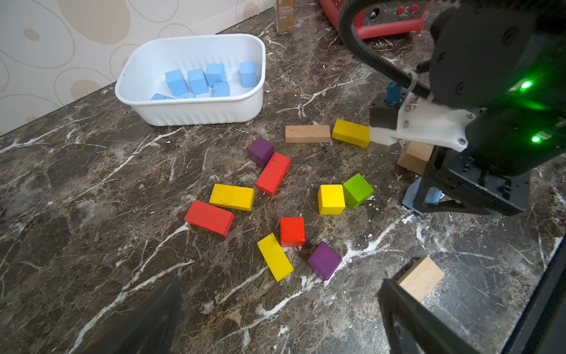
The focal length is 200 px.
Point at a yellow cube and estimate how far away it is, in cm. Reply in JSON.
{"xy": [331, 192], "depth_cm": 26.4}
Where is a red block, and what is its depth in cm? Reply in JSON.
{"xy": [207, 216], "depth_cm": 27.0}
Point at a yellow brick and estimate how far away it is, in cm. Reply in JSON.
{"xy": [348, 132], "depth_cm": 32.6}
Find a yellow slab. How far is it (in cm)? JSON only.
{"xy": [272, 251], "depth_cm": 24.9}
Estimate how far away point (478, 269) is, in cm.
24.5
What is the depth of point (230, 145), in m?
0.342
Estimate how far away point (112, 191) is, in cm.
31.0
